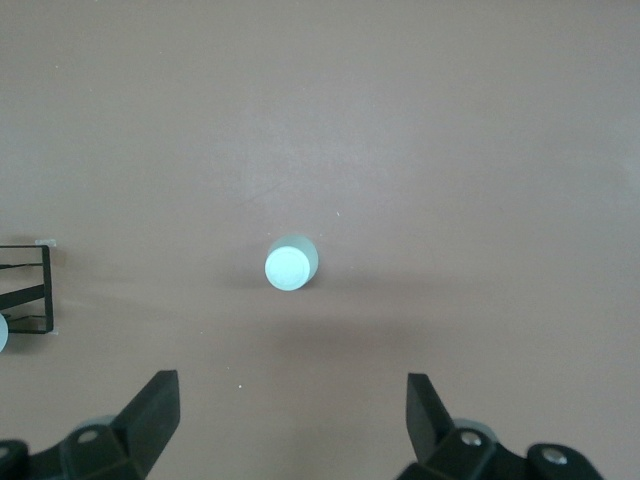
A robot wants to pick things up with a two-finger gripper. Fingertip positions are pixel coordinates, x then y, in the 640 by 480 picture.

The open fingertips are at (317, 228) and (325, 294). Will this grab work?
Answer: No

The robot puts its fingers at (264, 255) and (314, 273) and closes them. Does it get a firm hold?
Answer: Yes

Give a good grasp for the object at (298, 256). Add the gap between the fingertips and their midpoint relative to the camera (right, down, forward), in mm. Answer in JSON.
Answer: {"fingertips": [[264, 246], [316, 278]], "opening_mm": 80, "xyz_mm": [-42, 28, 514]}

